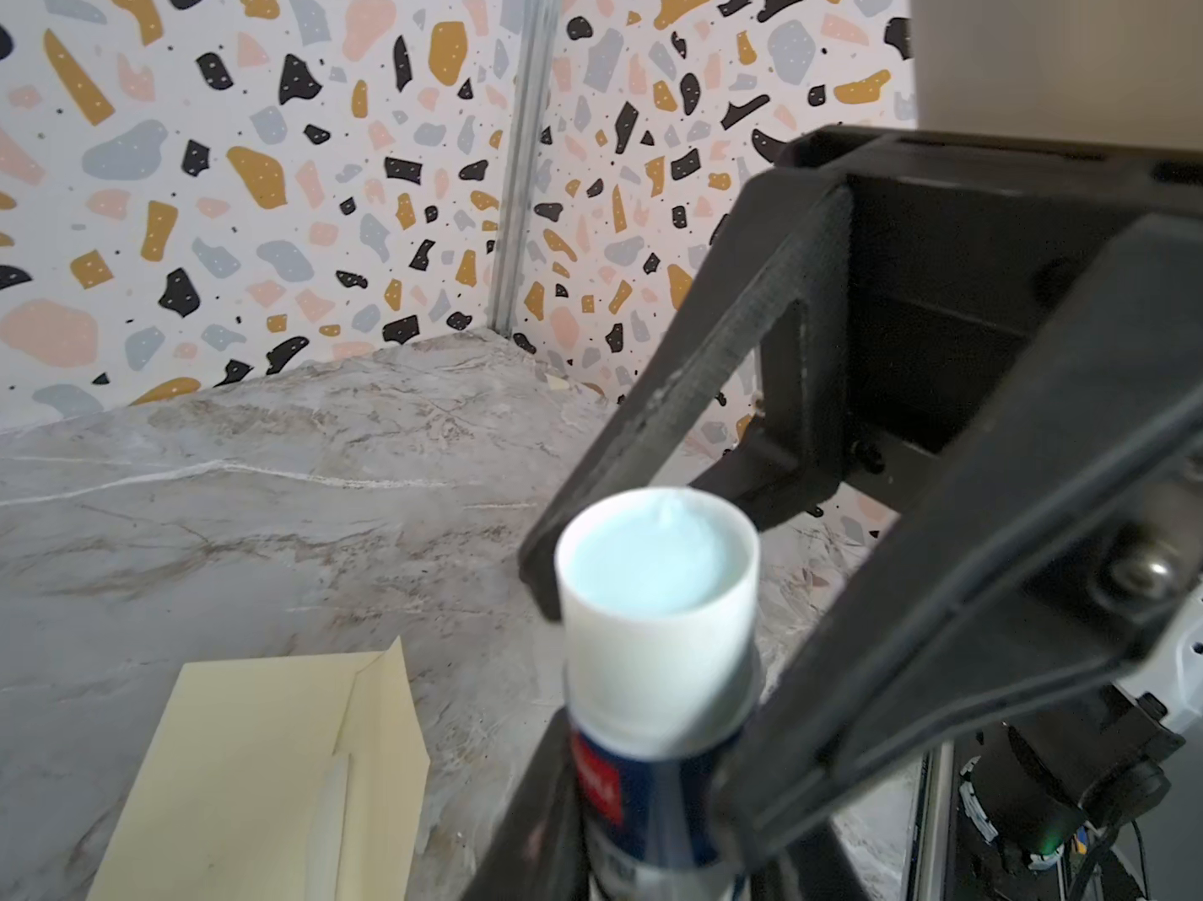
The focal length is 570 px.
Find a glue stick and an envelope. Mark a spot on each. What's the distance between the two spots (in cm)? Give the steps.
Glue stick: pixel (660, 548), depth ≈ 6.5 cm
Envelope: pixel (272, 807), depth ≈ 29.6 cm
Gap across the image ≈ 27.2 cm
Depth gap = 29.6 - 6.5 = 23.1 cm
Straight-line distance = √(gap across the image² + depth gap²) = √(27.2² + 23.1²) = 35.7 cm
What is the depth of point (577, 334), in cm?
86.8
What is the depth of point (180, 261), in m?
0.522
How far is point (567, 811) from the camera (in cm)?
6.6
